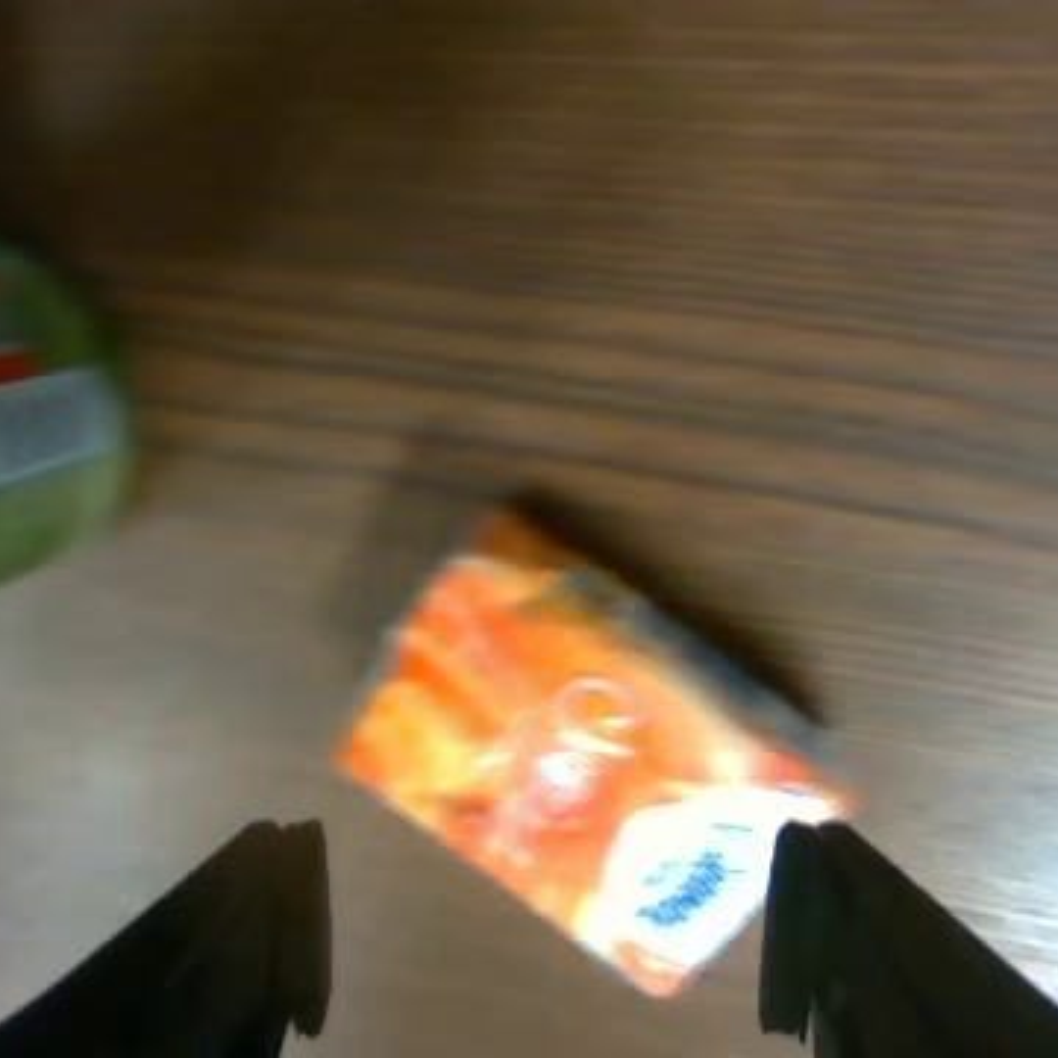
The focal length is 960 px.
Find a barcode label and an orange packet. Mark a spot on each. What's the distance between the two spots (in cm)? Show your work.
Barcode label: pixel (42, 424), depth ~ 15.9 cm
Orange packet: pixel (577, 745), depth ~ 15.6 cm
Difference across the image ~ 10.4 cm
Depth difference = 15.9 - 15.6 = 0.3 cm
Distance = sqrt(difference across the image**2 + depth difference**2) = sqrt(10.4**2 + 0.3**2) = 10.4 cm
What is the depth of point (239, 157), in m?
0.168
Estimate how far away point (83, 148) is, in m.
0.175
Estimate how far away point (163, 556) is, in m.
0.197
